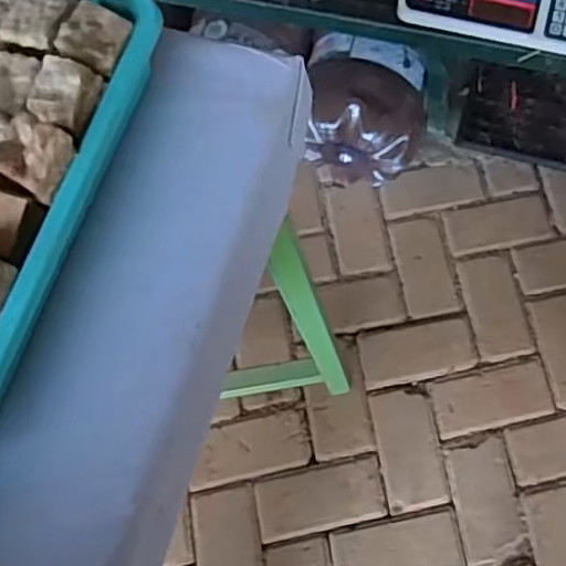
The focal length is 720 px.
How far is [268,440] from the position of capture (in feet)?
4.061

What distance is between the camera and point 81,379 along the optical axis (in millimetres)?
446

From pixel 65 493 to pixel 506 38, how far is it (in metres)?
0.779

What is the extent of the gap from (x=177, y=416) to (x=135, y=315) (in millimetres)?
64

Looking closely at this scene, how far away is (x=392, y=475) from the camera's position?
117.7 cm

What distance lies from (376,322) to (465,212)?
0.900 feet

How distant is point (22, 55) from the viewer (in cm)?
45.0

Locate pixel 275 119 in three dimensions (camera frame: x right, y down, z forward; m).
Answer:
(-0.002, -0.110, 0.491)

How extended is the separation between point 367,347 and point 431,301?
0.143m

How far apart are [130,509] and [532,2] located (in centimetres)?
79.1

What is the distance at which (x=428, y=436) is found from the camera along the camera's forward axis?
1191mm

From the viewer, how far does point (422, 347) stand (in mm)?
1245

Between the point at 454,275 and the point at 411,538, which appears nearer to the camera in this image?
the point at 411,538

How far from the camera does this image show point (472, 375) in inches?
47.57

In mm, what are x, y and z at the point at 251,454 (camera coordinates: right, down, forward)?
(-42, 282, 1234)

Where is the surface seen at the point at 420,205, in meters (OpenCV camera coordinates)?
(0.266, -0.149, 1.350)

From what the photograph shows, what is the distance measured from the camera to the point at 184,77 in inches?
19.44

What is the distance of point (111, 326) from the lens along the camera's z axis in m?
0.450

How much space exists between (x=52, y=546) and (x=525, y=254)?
1.041m
